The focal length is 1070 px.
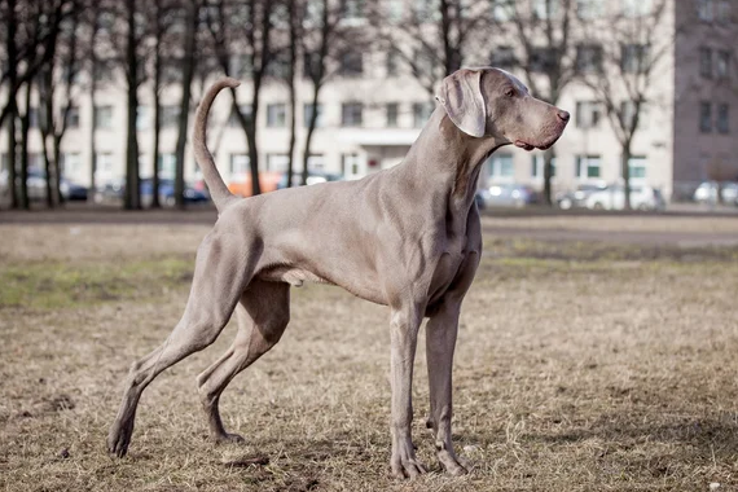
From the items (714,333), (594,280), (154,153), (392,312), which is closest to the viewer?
(392,312)

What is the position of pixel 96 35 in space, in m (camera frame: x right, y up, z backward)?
(-9.72, 7.51, -38.15)

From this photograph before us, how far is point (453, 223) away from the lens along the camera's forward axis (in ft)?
16.1

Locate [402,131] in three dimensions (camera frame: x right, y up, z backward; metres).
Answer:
(2.29, 7.93, -73.89)

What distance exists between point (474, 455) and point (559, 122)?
174 cm

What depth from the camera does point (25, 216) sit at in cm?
3056

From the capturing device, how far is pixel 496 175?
72988 mm

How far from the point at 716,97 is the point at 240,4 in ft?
139

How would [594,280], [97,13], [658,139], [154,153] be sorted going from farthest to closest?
[658,139]
[154,153]
[97,13]
[594,280]

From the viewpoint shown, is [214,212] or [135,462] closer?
[135,462]

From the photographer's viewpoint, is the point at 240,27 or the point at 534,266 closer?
the point at 534,266

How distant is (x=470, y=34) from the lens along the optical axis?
1254 inches

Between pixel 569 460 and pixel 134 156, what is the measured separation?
33.8 meters

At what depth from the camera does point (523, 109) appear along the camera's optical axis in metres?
4.81

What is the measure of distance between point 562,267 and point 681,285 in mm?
2732

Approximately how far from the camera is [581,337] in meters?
9.32

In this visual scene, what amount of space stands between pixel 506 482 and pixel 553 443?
0.83 metres

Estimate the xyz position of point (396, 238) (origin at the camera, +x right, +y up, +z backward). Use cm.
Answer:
(13, 3, -485)

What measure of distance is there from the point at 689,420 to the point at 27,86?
36023 mm

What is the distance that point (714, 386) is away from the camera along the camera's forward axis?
23.3 ft

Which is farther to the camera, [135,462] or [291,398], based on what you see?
[291,398]

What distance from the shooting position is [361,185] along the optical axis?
5175 millimetres

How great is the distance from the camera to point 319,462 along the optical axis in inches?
204
